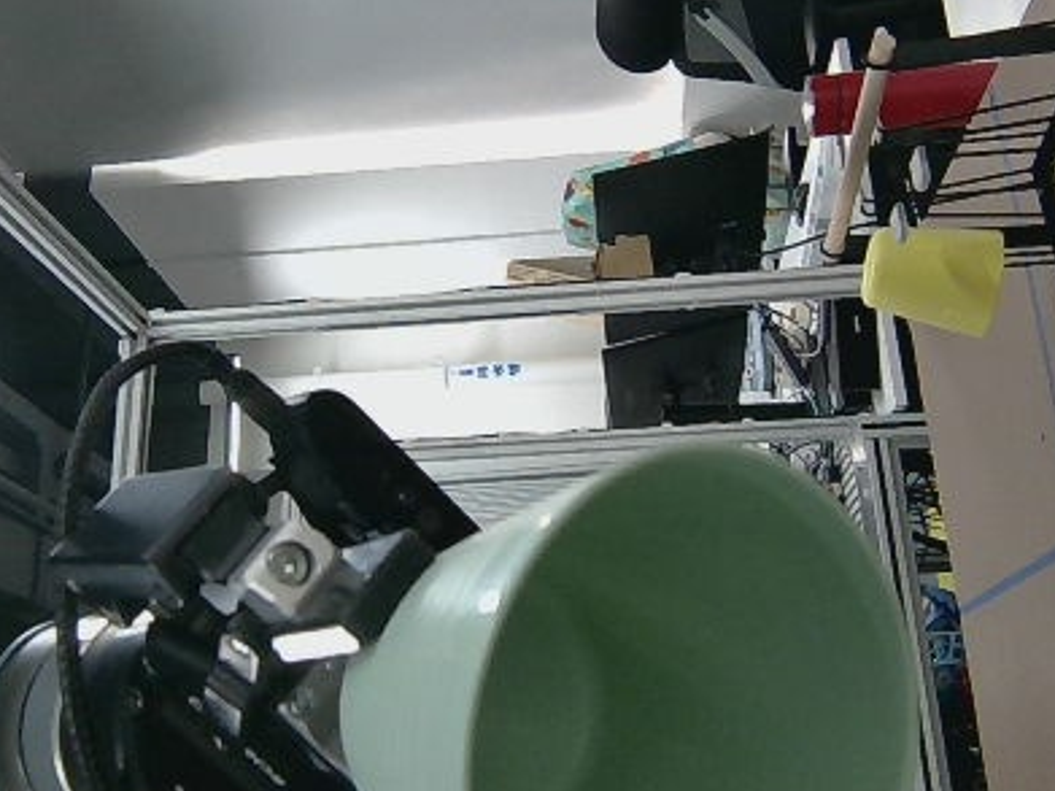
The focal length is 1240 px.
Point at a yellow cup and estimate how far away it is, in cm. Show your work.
Pixel: (943, 274)
Edges: (864, 266), (1000, 285)
Size in pixels = √((1000 − 864)² + (285 − 266)²) = 137 px
Physical size ≈ 9.1 cm
Distance from the camera = focal length × physical size / size in pixels = 1240 × 9.1 / 137 = 82.4 cm
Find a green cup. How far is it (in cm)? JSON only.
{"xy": [630, 719], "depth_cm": 28.0}
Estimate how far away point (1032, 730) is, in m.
1.123
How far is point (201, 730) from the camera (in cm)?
37.5
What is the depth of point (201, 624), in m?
0.368
